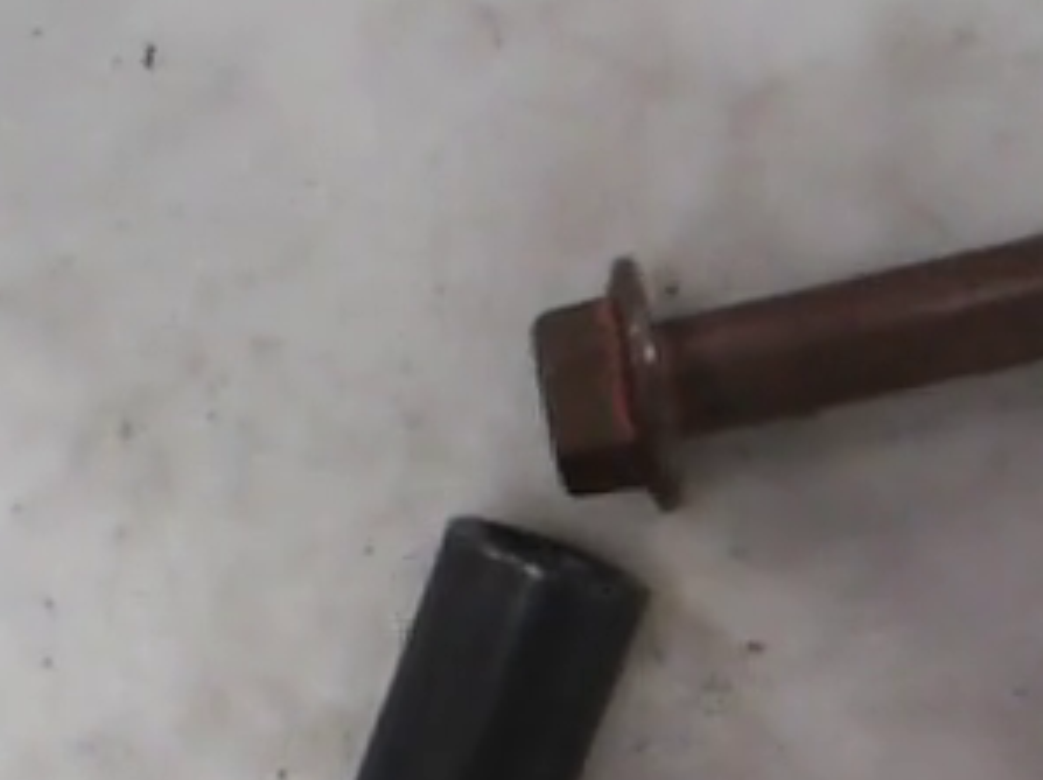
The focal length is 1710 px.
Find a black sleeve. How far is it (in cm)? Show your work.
Location: (491, 732)
Opposite edges: (382, 704), (579, 776)
Size in pixels = √((579 − 382)² + (776 − 704)²) = 210 px
Real size ≈ 1.7 cm
Distance from the camera = focal length × real size / size in pixels = 1710 × 1.7 / 210 = 13.8 cm
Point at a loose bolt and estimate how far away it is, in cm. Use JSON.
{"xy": [1016, 309], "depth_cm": 13.0}
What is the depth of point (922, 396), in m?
0.14
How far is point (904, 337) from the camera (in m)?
0.13
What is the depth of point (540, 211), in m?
0.14
